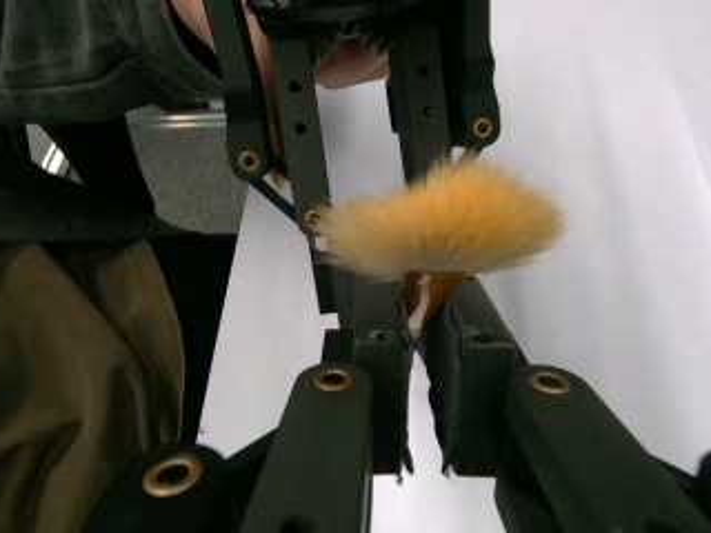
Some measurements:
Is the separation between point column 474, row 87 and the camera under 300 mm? yes
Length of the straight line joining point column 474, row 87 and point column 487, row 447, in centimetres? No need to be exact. My estimate is 8 cm.
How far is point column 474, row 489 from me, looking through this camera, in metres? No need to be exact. Its depth is about 0.21 m.
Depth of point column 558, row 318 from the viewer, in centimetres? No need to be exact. Point column 558, row 318 sits about 24 cm away.
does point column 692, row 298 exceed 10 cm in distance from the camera yes
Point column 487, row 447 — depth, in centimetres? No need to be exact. 8 cm or so.
